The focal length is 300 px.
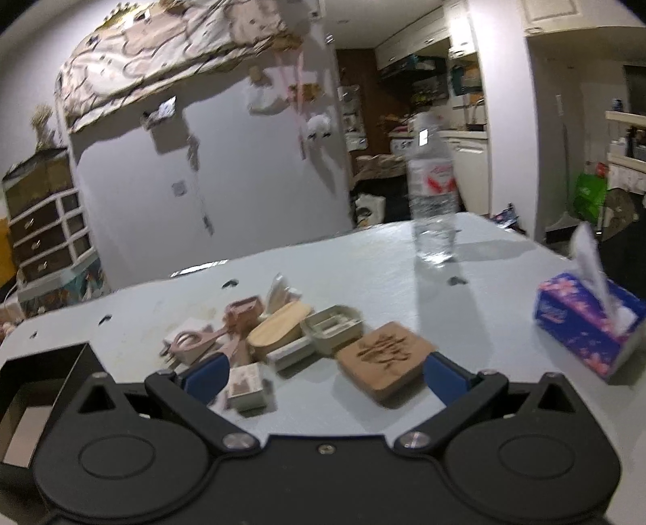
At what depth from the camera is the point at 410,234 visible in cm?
54.7

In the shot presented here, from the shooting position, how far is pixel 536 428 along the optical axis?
0.164ft

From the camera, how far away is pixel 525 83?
1056 millimetres

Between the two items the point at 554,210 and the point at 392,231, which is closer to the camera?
the point at 392,231

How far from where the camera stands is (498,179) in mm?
1586

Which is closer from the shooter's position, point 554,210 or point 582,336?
point 582,336

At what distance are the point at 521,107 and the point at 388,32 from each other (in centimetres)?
173.0

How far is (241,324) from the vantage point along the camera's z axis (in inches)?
13.10

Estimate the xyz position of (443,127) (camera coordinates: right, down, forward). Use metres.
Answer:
(1.103, -1.474, 2.483)

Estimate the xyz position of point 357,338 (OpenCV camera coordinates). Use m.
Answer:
(0.030, 0.061, 0.309)

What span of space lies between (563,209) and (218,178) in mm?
1800

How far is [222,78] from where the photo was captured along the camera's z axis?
87.6cm

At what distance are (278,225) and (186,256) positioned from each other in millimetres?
403

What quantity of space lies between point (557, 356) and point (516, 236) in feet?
1.065

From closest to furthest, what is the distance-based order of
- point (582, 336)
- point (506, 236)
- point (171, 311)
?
point (582, 336)
point (171, 311)
point (506, 236)

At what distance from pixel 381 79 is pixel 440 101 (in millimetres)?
687

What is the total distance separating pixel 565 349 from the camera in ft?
0.747

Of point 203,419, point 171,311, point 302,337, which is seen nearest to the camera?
point 203,419

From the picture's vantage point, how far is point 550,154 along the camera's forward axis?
117.0 centimetres

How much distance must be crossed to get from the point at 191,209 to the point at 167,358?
35.57 inches

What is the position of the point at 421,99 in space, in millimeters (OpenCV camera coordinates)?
(999, -1961, 2729)

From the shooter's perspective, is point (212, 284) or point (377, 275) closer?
point (377, 275)

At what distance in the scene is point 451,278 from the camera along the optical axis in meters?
0.390
